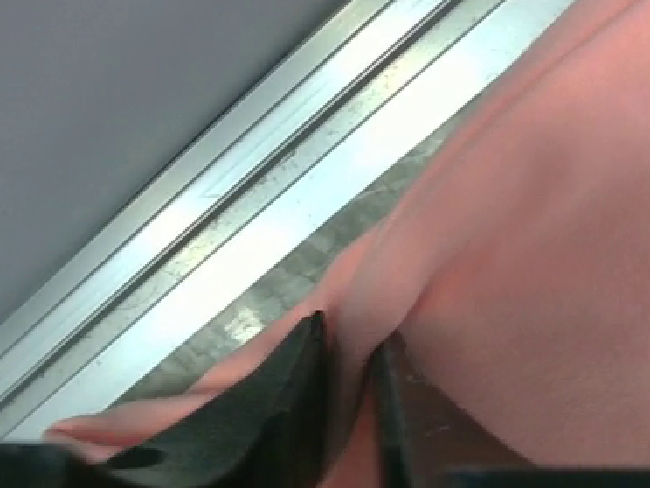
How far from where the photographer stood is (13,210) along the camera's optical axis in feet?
0.548

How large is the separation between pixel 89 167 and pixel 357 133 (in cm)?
6.5

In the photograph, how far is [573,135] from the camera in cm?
13.5

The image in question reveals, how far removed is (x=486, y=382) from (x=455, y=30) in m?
0.079

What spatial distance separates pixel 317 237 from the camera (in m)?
0.164

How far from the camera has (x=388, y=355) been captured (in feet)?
0.387

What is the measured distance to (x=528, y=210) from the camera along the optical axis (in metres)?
0.139

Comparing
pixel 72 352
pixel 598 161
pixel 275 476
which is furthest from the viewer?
pixel 72 352

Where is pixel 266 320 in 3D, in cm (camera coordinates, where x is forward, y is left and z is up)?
(16.7, 1.4, -1.9)

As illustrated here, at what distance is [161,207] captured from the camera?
17.7 cm

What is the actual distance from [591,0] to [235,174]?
0.090 metres

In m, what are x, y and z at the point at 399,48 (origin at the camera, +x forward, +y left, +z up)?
(0.159, -0.018, 0.046)

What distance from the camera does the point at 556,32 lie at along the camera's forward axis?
139 mm

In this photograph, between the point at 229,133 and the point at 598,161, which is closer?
the point at 598,161

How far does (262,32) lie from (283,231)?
47 mm

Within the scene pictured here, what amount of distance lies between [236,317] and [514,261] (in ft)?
0.226

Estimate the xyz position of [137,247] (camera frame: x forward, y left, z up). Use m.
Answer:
(0.178, 0.048, -0.001)

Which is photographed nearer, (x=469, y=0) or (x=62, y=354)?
(x=469, y=0)

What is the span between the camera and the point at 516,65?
141 millimetres

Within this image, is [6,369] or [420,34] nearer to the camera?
[420,34]

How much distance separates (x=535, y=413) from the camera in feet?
0.472

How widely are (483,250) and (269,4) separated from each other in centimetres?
7.3

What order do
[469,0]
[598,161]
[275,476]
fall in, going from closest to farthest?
[275,476], [598,161], [469,0]
